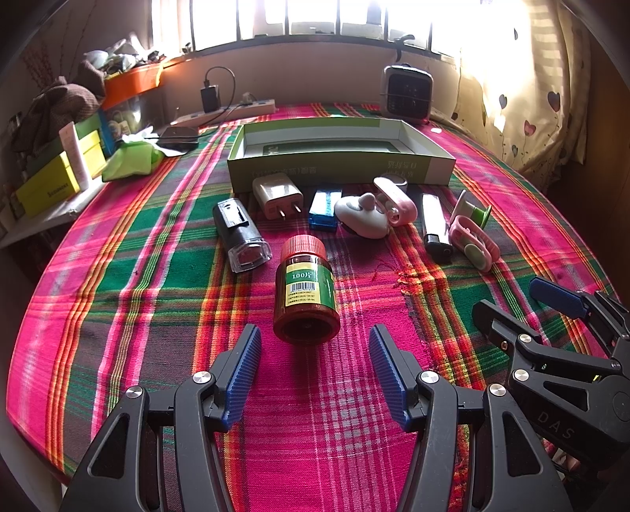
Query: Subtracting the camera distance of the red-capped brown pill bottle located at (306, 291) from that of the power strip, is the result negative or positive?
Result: Positive
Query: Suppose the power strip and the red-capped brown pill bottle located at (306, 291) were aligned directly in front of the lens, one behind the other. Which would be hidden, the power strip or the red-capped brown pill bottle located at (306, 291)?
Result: The power strip
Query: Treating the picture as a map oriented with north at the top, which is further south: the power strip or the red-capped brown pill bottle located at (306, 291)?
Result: The red-capped brown pill bottle
